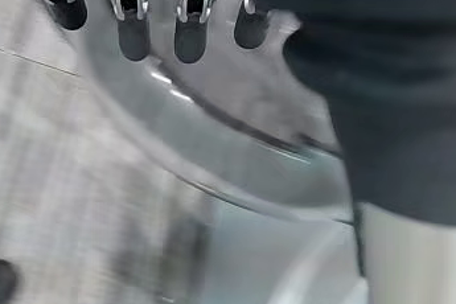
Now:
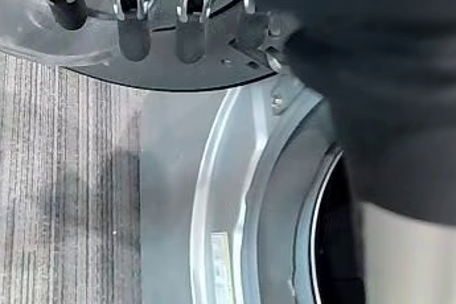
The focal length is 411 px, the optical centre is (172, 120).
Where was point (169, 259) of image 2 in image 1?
out of view
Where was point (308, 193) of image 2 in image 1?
out of view
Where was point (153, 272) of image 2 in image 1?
out of view
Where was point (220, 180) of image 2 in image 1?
out of view
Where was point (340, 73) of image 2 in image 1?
on the gripper
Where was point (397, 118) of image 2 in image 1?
on the gripper
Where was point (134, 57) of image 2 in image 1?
on the gripper
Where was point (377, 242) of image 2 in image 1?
on the gripper
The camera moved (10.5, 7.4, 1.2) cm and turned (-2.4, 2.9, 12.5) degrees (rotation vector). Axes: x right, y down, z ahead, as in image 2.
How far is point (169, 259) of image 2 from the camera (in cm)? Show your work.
Match in image 1: out of view, so can't triangulate
Depth by eye ~ 50.3 cm
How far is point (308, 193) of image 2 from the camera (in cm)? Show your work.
Match in image 1: out of view, so can't triangulate
Depth by eye ~ 35.7 cm
